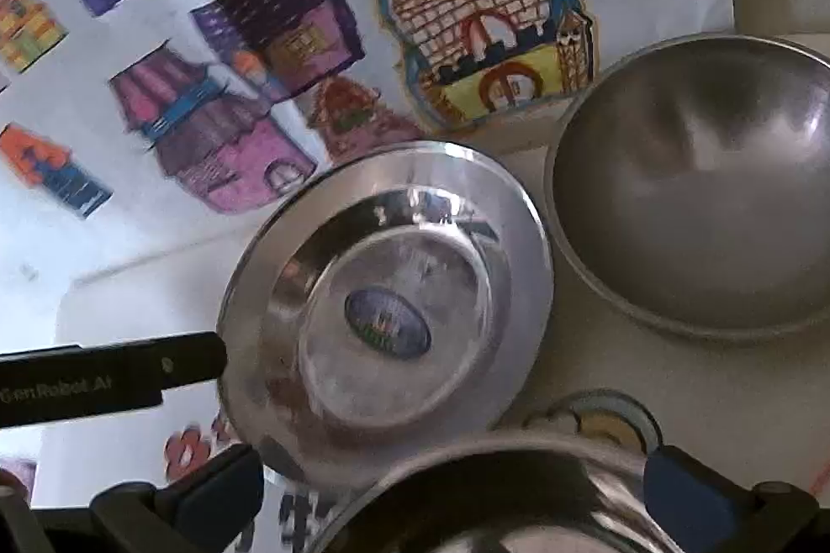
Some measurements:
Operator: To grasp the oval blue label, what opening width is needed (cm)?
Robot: ~2.6 centimeters
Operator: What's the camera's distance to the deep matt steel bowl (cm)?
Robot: ~20.8 centimeters
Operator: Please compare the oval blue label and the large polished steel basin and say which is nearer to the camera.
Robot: the large polished steel basin
